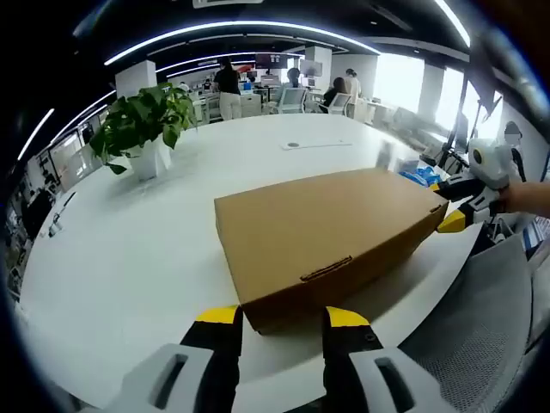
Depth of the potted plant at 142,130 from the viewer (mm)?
312 mm

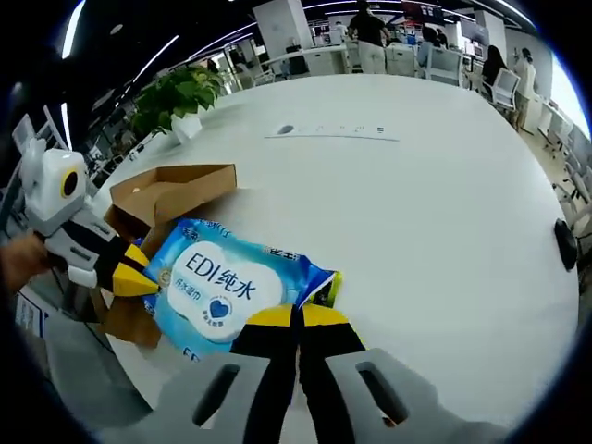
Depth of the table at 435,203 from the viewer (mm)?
210 mm

